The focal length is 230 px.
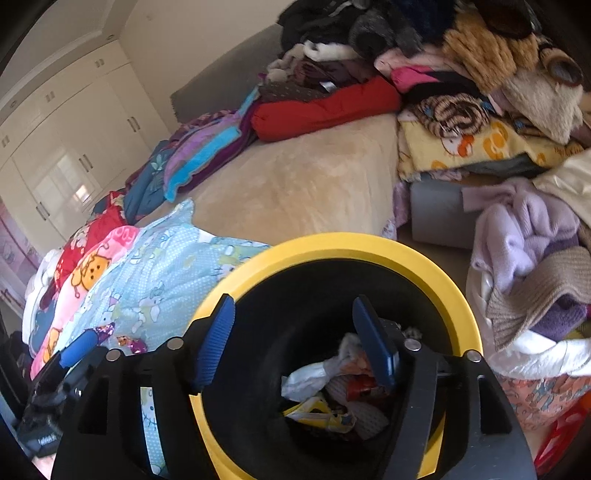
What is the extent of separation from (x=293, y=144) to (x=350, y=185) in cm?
28.2

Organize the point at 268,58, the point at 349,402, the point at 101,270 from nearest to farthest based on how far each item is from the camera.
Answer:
the point at 349,402, the point at 101,270, the point at 268,58

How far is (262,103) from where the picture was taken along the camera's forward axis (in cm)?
69.7

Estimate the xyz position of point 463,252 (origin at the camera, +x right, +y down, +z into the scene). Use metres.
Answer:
(0.538, 0.032, 0.575)

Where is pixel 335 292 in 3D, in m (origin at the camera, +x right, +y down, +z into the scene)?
(0.050, 0.060, 0.263)

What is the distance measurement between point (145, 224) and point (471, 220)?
112.4 centimetres

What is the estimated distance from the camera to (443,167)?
1.650 feet

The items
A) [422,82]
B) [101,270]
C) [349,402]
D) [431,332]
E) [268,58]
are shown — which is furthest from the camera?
[268,58]

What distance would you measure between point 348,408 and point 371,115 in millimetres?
737

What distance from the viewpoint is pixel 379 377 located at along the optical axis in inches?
2.75

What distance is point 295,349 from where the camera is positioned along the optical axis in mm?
317

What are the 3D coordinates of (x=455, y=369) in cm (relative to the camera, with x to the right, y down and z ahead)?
(6.1, 4.8, 5.9)

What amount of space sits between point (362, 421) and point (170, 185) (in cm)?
83.4

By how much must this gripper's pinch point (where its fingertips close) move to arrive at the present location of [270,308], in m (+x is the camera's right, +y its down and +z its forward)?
(-0.030, 0.044, 0.138)

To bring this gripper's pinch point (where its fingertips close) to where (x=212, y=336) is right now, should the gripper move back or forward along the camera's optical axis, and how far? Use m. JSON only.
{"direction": "back", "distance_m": 0.042}

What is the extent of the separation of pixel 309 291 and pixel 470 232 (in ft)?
1.834

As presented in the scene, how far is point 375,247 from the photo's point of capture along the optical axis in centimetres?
21.3

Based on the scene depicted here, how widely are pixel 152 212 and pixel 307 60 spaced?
2.865 ft

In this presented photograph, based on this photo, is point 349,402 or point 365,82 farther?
point 365,82

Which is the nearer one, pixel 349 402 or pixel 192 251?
pixel 349 402

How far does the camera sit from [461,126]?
0.404 m

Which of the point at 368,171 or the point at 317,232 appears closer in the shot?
the point at 317,232

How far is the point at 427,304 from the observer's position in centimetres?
17.5

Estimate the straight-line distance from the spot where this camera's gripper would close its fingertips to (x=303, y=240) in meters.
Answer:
0.127

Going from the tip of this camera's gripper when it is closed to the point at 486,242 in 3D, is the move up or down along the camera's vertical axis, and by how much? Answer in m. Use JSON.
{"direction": "up", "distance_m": 0.037}

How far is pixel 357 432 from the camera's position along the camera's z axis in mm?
235

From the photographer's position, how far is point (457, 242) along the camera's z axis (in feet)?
1.861
